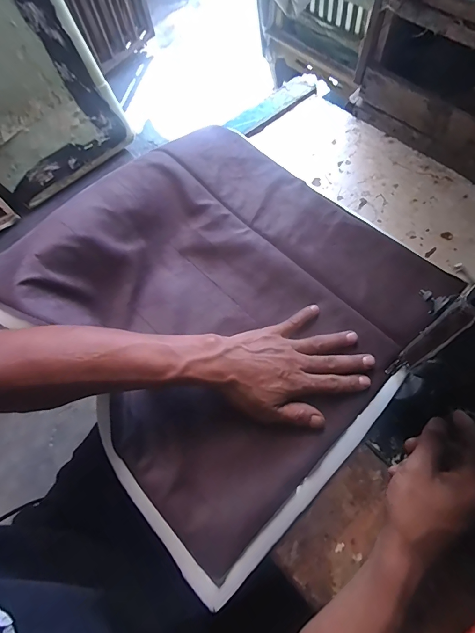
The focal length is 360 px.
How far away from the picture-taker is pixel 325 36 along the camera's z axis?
4.487 ft

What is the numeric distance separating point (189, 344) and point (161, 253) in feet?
0.591

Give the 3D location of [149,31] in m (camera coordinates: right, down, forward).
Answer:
(-0.513, -1.675, 2.035)

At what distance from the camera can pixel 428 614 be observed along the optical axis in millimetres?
337

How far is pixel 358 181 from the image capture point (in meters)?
0.559

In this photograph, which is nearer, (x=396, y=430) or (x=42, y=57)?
(x=396, y=430)

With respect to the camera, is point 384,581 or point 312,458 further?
point 312,458

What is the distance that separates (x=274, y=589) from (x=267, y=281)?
1.252ft

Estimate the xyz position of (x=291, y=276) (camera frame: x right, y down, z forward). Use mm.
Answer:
(74, -55, 480)

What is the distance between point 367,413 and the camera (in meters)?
0.407

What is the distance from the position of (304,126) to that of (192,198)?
26.6 cm

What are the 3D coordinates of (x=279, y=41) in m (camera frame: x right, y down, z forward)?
(0.186, -1.217, 1.512)

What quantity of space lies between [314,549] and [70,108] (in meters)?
1.611

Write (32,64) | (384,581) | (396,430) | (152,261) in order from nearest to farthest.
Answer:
(384,581)
(396,430)
(152,261)
(32,64)

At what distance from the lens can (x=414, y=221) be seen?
0.517 m

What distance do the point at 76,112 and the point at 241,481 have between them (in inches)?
60.12

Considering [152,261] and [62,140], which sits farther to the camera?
[62,140]

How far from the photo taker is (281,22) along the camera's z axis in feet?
4.831

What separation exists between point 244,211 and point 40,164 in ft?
4.116

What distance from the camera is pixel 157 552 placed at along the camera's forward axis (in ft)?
1.593

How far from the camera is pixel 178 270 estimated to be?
1.643ft

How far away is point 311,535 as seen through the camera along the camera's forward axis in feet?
1.215

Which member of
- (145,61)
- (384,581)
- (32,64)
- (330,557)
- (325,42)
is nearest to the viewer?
(384,581)
